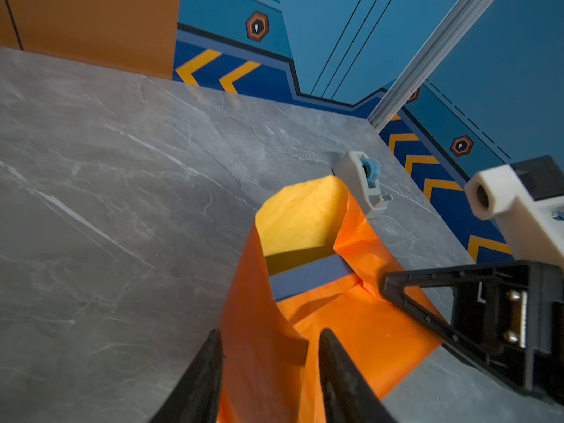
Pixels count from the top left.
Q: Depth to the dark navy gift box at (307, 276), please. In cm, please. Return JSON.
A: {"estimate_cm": 15.8}
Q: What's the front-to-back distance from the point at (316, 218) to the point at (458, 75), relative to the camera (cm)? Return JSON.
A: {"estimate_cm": 42.6}
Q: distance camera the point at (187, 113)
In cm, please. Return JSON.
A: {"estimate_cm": 37.9}
